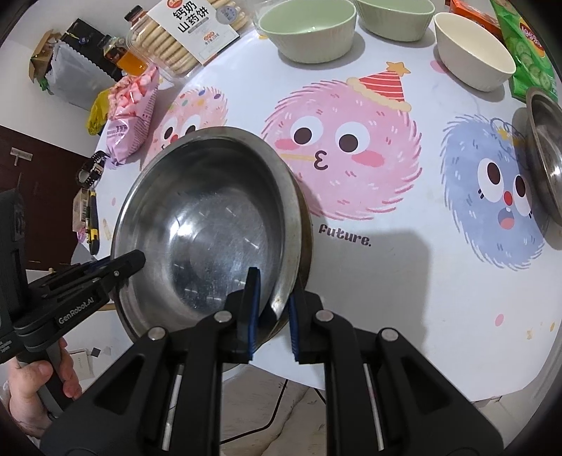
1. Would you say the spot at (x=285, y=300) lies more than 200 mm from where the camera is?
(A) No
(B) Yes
A
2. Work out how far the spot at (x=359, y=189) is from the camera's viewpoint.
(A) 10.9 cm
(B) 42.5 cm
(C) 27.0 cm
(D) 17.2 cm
D
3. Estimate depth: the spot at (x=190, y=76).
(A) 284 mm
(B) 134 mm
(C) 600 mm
A
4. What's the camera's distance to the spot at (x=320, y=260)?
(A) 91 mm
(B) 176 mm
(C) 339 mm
B
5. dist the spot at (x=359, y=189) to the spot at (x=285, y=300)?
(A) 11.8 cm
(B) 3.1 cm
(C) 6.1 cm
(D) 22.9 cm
A
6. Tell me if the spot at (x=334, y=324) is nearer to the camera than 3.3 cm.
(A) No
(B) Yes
A
